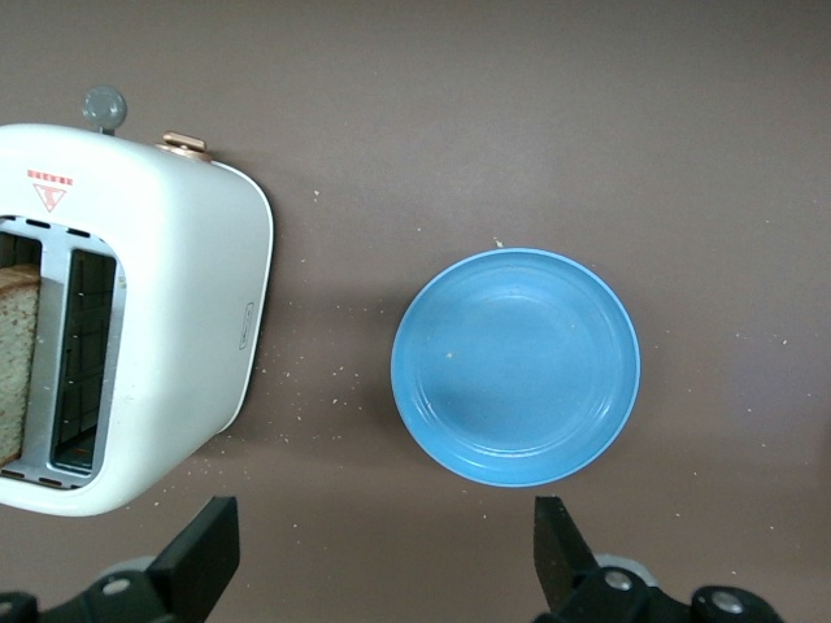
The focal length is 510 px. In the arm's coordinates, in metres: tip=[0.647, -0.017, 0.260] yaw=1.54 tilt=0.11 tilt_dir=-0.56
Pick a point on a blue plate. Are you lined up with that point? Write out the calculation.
Blue plate: pixel (517, 357)
Where the gripper would land: (425, 335)
Offset right in the image: about 0.077 m
Offset up in the image: about -0.022 m
Image right, in the arm's axes = (cos(yaw), sin(yaw)) = (cos(1.54), sin(1.54)) = (0.031, 1.000)
Image up, in the arm's axes = (-sin(yaw), cos(yaw)) = (-1.000, 0.031)
Move = offset right * image right + offset up * image up = 0.077 * (0.031, 1.000) + (-0.022) * (-1.000, 0.031) = (0.024, 0.076) m
Target = tip + move = (0.647, -0.017) + (0.024, 0.076) = (0.671, 0.059) m
Length of the move = sqrt(0.024^2 + 0.076^2) = 0.080 m
Lined up (within 0.02 m)? 0.080 >= 0.02, so no
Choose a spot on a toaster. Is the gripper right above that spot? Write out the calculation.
Toaster: pixel (148, 239)
Where the gripper would land: (425, 335)
Offset right in the image: about -0.139 m
Offset up in the image: about 0.087 m
Image right, in the arm's axes = (cos(yaw), sin(yaw)) = (cos(1.54), sin(1.54)) = (0.031, 1.000)
Image up, in the arm's axes = (-sin(yaw), cos(yaw)) = (-1.000, 0.031)
Move = offset right * image right + offset up * image up = -0.139 * (0.031, 1.000) + 0.087 * (-1.000, 0.031) = (-0.091, -0.136) m
Target = tip + move = (0.647, -0.017) + (-0.091, -0.136) = (0.556, -0.153) m
Length of the move = sqrt((-0.091)^2 + (-0.136)^2) = 0.164 m
Lined up (within 0.02 m)? 0.164 >= 0.02, so no
